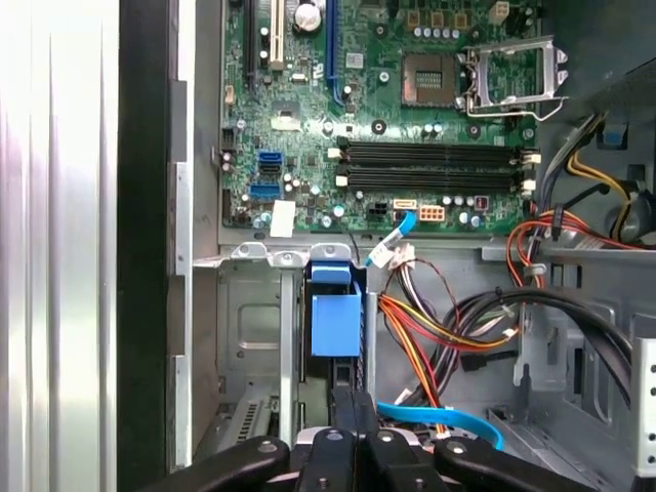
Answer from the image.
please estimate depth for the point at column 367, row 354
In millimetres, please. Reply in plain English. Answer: In camera coordinates, the point at column 367, row 354 has a depth of 182mm.
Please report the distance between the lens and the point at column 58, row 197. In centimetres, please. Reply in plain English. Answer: From the lens, the point at column 58, row 197 is about 32.2cm away.
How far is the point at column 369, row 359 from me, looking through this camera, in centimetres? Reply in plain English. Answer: The point at column 369, row 359 appears at a camera distance of 18.2cm.
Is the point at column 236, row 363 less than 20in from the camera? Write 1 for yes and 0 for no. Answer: 1
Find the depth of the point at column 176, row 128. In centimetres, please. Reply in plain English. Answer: In this image, the depth of the point at column 176, row 128 is roughly 15.7cm.
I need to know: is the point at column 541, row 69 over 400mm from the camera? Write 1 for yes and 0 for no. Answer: 0
